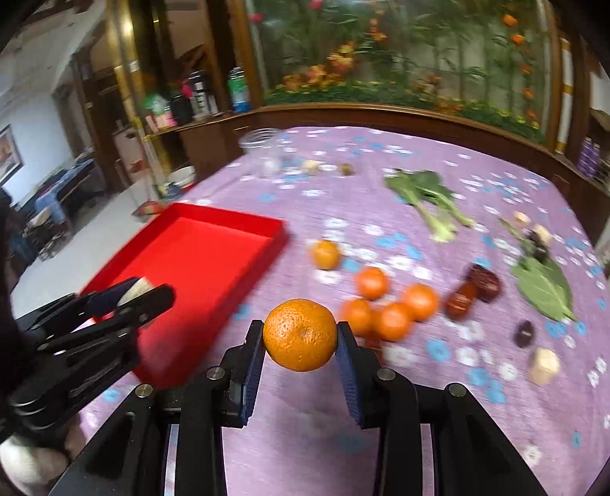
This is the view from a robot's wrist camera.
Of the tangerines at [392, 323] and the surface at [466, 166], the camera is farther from the surface at [466, 166].
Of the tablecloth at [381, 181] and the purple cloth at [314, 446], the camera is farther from the tablecloth.
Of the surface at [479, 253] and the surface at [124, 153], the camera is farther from the surface at [124, 153].
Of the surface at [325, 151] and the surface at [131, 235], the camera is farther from the surface at [131, 235].
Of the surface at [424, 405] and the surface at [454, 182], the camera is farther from the surface at [454, 182].
